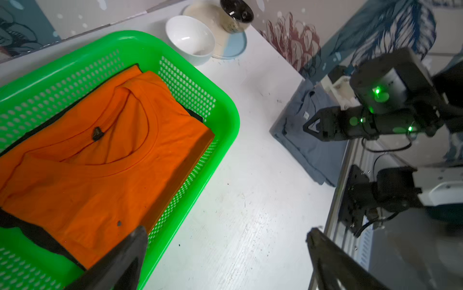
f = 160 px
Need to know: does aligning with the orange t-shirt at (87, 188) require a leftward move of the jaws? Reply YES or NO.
YES.
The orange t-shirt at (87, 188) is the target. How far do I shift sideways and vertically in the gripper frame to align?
Left: 206 mm and down: 74 mm.
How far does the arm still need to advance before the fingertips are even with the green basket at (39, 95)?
About 163 mm.
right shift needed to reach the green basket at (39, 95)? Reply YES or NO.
NO.
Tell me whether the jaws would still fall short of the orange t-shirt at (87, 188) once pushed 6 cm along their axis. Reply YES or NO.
YES.
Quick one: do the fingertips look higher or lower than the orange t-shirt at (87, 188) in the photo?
Lower.
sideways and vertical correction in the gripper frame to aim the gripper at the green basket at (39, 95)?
Left: 261 mm and up: 42 mm.
